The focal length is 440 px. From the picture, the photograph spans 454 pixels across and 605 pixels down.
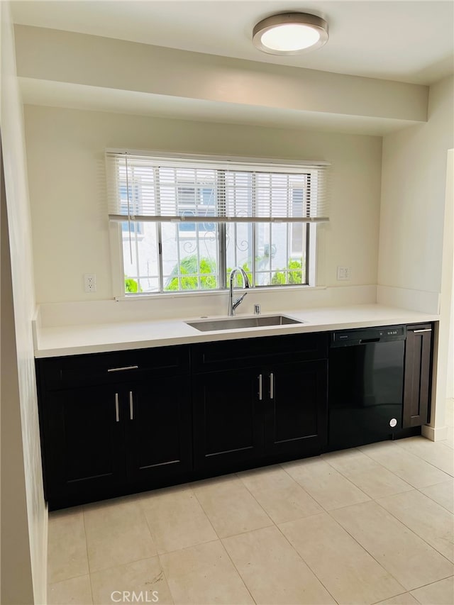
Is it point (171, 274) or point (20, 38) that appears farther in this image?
point (171, 274)

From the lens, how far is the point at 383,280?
11.9ft

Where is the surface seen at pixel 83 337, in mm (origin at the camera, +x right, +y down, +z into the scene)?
(-807, 199, 2459)

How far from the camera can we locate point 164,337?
2463mm

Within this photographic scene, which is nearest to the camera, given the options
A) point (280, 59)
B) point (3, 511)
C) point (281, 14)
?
point (3, 511)

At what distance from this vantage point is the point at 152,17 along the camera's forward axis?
209 centimetres

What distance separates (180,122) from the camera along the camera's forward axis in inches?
117

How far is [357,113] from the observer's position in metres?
2.89

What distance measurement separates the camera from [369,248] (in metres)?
3.64

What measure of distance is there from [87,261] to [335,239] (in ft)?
6.28

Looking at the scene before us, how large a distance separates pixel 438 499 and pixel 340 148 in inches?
99.6

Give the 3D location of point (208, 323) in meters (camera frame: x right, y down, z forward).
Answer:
(-0.13, 0.15, 3.04)

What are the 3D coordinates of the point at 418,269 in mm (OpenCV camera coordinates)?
(1429, -243, 3258)

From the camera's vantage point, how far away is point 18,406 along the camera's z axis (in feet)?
3.84

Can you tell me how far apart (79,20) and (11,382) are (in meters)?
1.85

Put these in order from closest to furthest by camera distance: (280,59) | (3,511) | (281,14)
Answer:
(3,511), (281,14), (280,59)

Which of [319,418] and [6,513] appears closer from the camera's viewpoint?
[6,513]

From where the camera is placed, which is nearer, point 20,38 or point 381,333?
point 20,38

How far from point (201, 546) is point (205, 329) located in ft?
4.50

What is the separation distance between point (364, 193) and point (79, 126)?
221cm

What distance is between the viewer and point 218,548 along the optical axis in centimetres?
207

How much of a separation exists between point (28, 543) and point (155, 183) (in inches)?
89.7

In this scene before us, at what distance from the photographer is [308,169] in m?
3.35
